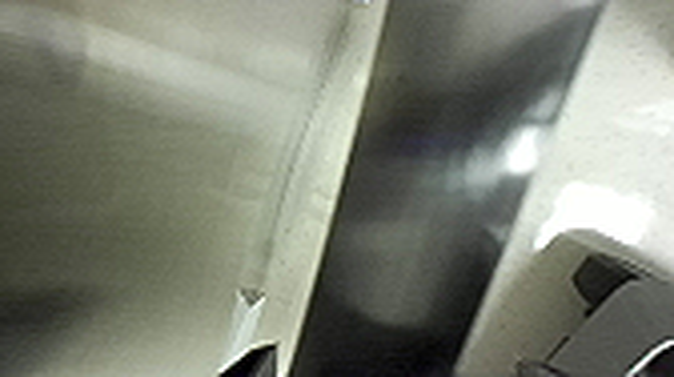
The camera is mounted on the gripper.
Find the distance between the spot at column 66, row 322 and the camera.
21.1 cm.
Work out how far the spot at column 70, row 322 is from the camera's viewpoint.
21.3 cm.
In three-dimensional space, how far apart are the spot at column 66, row 322 and the spot at column 355, row 334?
17.5 cm.
